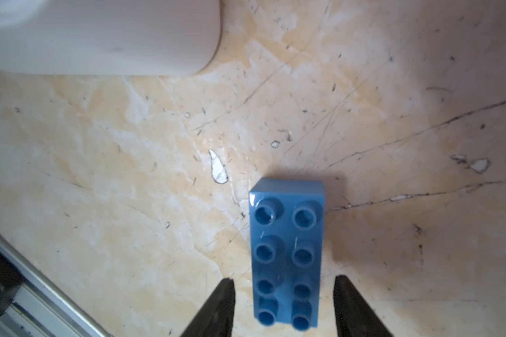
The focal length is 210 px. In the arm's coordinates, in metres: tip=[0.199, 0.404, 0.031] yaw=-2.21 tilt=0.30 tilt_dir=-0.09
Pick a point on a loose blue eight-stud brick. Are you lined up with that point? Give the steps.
Loose blue eight-stud brick: at (286, 253)
Going straight down, the gripper lands at: (282, 296)
Gap right in the image ≈ 0.002 m
Gap up in the image ≈ 0.021 m
Image right, in the arm's axes = (cos(yaw), sin(yaw)) = (cos(-2.21), sin(-2.21)) = (-0.597, -0.803)
Image up, in the arm's axes = (-sin(yaw), cos(yaw)) = (0.803, -0.597)
Move = gap right × image right + gap up × image up = 0.002 × (-0.597, -0.803) + 0.021 × (0.803, -0.597) = (0.016, -0.014) m
Goal = tip + move = (0.199, 0.404) + (0.016, -0.014) = (0.215, 0.390) m
Distance to move = √(0.016² + (-0.014)²) = 0.021 m
Lined up (within 0.02 m)? 0.021 ≥ 0.02, so no
